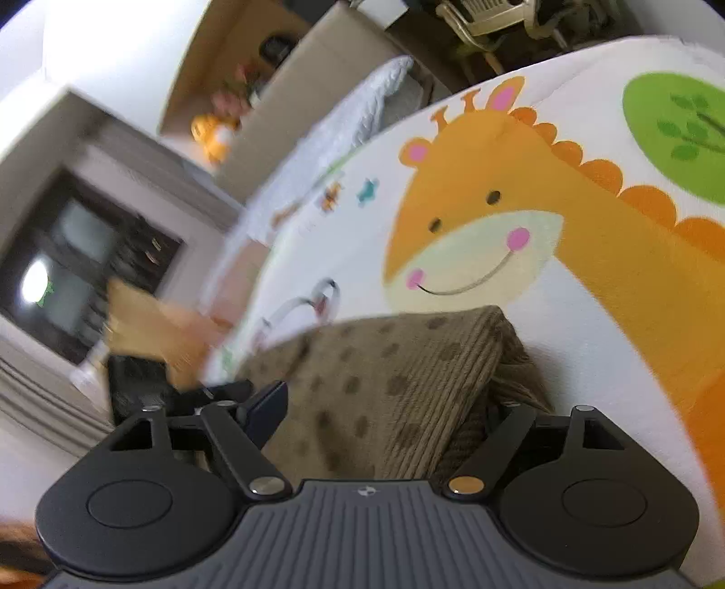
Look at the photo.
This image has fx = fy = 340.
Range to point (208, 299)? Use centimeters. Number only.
138.7
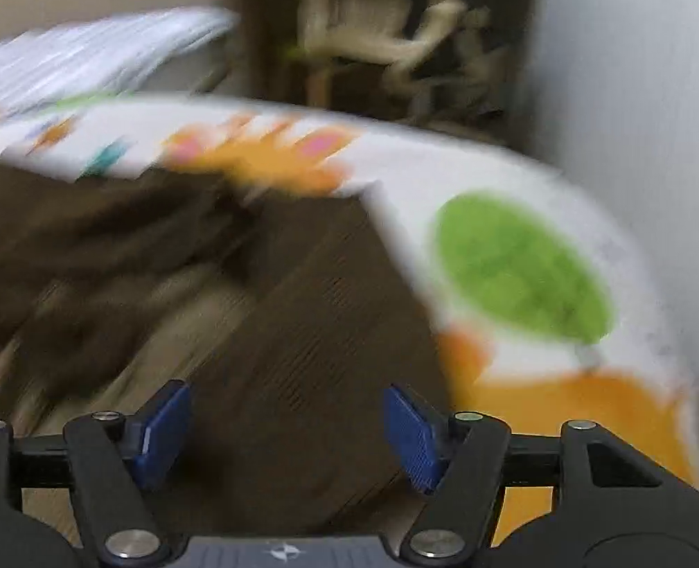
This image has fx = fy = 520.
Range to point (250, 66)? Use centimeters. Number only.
149.9
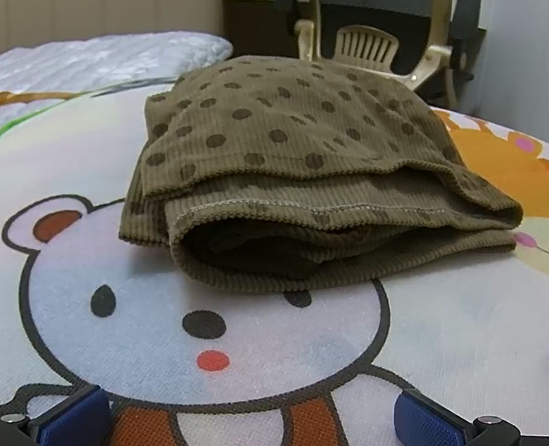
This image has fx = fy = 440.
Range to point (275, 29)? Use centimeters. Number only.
146.9
